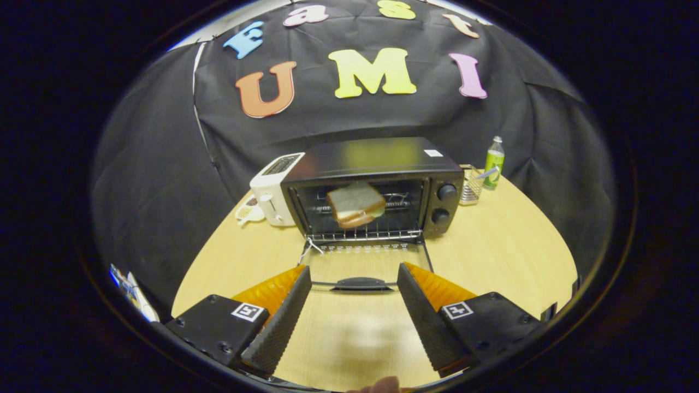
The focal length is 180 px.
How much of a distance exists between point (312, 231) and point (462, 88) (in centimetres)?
88.8

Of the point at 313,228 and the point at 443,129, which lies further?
the point at 443,129

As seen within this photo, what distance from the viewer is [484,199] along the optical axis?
44.2 cm

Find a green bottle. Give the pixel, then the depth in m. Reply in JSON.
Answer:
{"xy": [494, 162], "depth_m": 0.413}

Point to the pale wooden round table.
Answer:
[508, 256]

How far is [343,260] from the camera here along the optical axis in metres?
0.349

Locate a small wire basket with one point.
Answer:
(471, 184)

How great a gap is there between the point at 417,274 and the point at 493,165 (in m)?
0.527

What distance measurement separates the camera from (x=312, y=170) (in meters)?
0.306

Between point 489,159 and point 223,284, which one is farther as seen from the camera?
point 489,159

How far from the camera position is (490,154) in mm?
418

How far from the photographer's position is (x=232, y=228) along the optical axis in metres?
0.482

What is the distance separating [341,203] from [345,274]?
6.38 inches

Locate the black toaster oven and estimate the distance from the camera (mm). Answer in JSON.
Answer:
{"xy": [377, 180], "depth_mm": 277}

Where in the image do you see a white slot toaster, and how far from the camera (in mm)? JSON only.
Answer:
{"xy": [270, 194], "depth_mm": 397}

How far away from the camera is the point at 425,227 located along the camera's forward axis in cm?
34.1

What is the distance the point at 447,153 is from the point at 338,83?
0.593 m

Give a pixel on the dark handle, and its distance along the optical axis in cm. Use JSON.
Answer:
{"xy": [360, 283], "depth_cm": 27.6}

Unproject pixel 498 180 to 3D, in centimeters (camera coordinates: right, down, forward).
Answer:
(56.1, -10.4, 51.9)

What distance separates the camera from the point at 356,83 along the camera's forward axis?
1.895 ft

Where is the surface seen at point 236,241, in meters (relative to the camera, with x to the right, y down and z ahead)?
(-0.340, 0.126, 0.427)

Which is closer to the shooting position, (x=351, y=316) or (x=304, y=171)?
(x=351, y=316)

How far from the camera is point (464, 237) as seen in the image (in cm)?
34.6
